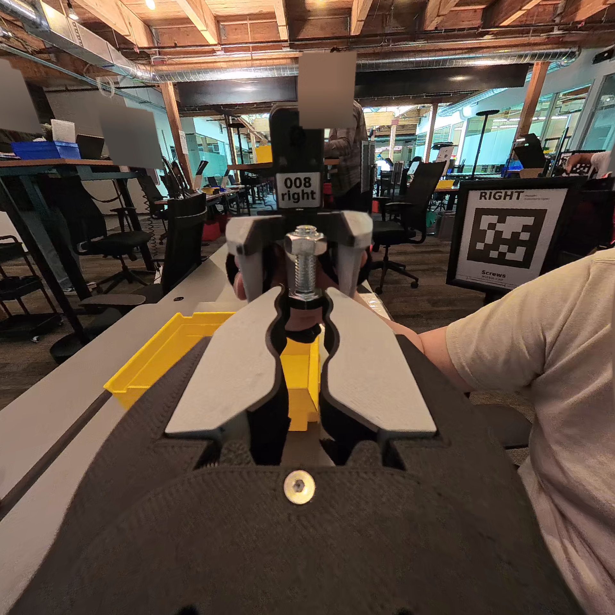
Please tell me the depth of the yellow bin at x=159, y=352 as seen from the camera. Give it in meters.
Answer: 0.47 meters.
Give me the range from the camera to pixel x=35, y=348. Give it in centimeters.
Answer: Its depth is about 188 centimeters.
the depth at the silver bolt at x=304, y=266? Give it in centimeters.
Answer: Its depth is about 11 centimeters.
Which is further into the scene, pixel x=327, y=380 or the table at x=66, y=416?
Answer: That would be the table at x=66, y=416.
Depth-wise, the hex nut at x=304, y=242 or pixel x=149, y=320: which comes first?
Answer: The hex nut at x=304, y=242 is closer.
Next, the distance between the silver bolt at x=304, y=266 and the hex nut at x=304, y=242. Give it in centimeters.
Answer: Around 1 centimeter, point to point.
